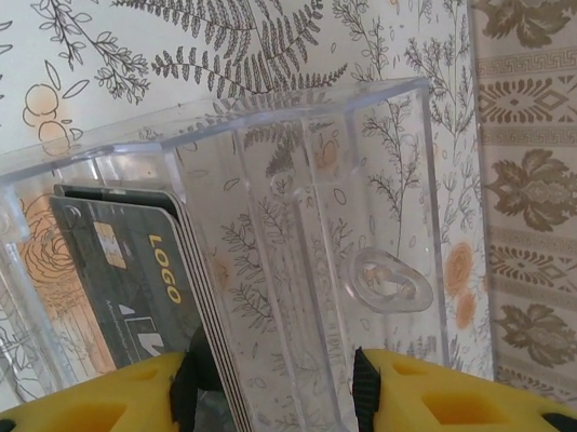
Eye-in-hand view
How far from the camera would you say the spot at pixel (156, 66) is?
=> Approx. 14.6 centimeters.
closest to cam between the spot at pixel (300, 68) and the spot at pixel (23, 35)?
=> The spot at pixel (23, 35).
depth from camera for the spot at pixel (510, 405)
=> Approx. 6.7 centimeters.
How far does the camera sit from the spot at pixel (9, 224)?
=> Approx. 12.3 centimeters.
How far is it from the spot at pixel (510, 405) over to the spot at pixel (156, 66)?
=> Approx. 14.0 centimeters.
From the viewpoint of this shot, is the spot at pixel (394, 207) under 41 centimeters away?
=> Yep.
What depth would a depth sensor at the camera report for the spot at pixel (524, 184)?
=> Approx. 33.6 centimeters.
Work out how far the spot at pixel (394, 207) is from the spot at pixel (23, 35).
=> Approx. 19.9 centimeters.
